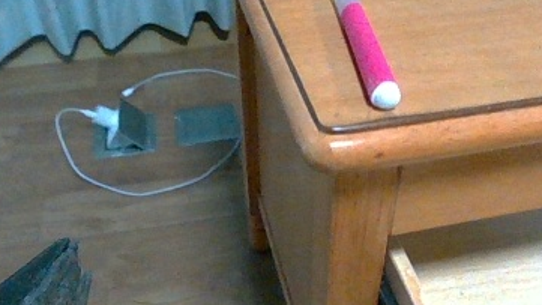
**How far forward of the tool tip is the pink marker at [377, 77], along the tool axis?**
21.0 centimetres

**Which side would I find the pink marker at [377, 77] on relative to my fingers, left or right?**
right

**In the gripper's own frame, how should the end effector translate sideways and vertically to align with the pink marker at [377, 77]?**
right by 5.0 centimetres; down by 5.6 centimetres

